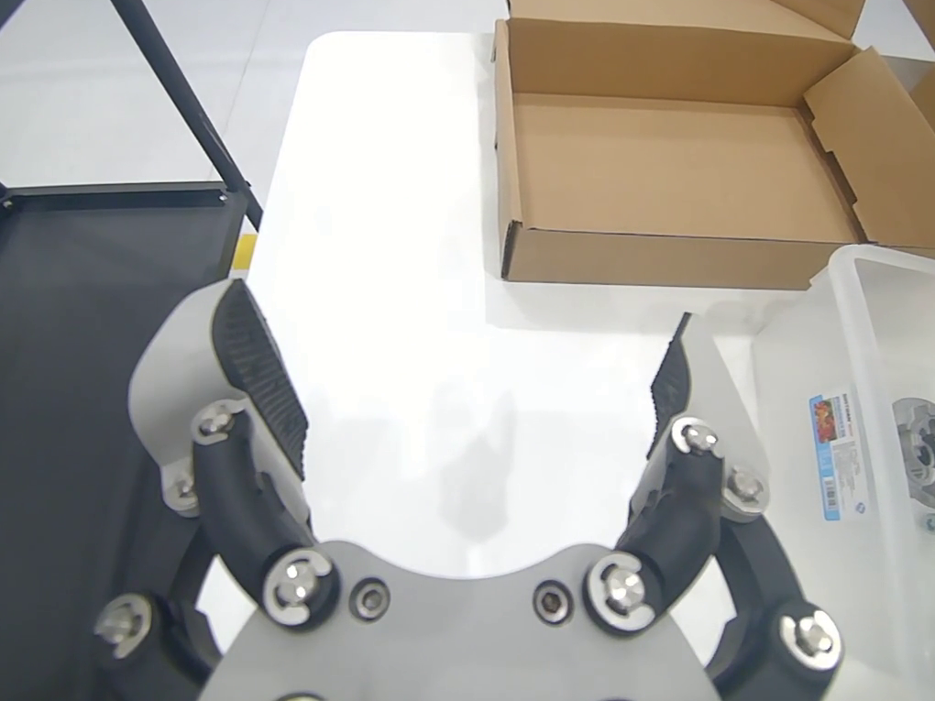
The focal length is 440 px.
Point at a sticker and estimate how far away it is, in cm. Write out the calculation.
Pixel: (832, 413)
Opposite edges: (832, 394), (848, 519)
Apparent span = √((848 − 832)² + (519 − 394)²) = 126 px
True span ≈ 5.9 cm
Depth = focal length × true span ÷ apparent span = 440 × 5.9 ÷ 126 = 20.6 cm
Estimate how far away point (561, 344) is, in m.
0.294
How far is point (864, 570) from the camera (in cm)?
17.6
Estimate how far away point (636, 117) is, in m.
0.395
